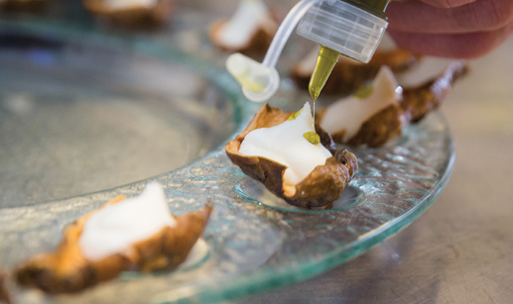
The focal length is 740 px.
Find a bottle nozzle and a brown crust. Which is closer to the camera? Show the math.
Bottle nozzle: pixel (322, 70), depth ≈ 30.1 cm
Brown crust: pixel (106, 268), depth ≈ 24.1 cm
Comparison: 24.1 < 30.1
Answer: brown crust
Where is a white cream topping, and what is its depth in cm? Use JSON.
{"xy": [125, 224], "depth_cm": 25.2}
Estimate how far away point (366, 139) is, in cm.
36.8
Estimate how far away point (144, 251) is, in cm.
24.6
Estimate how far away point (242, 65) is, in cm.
29.0
